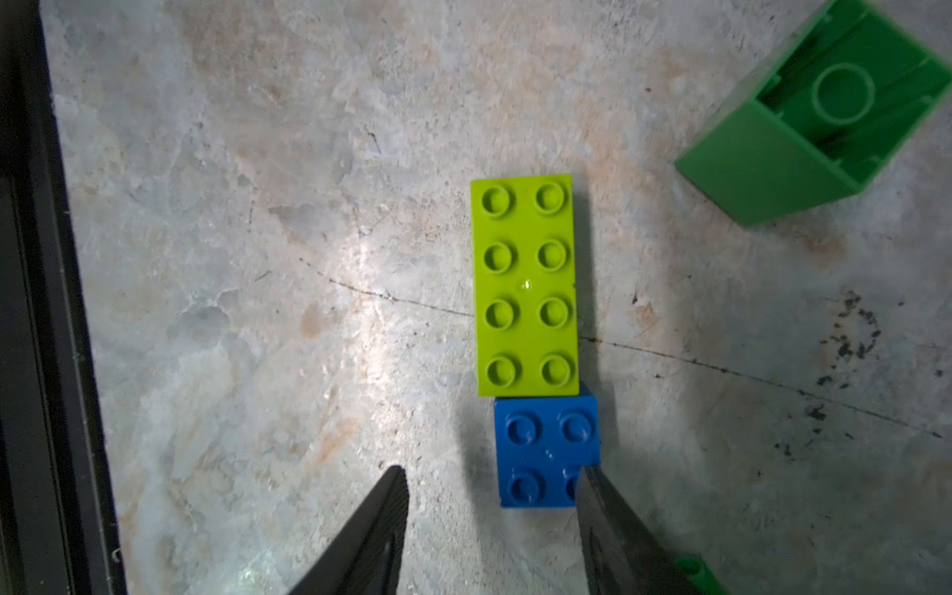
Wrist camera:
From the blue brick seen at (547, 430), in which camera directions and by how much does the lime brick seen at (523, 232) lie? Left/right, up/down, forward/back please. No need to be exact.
1 cm left, 6 cm up and 0 cm forward

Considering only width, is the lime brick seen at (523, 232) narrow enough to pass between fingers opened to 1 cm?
no

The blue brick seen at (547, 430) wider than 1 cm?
yes

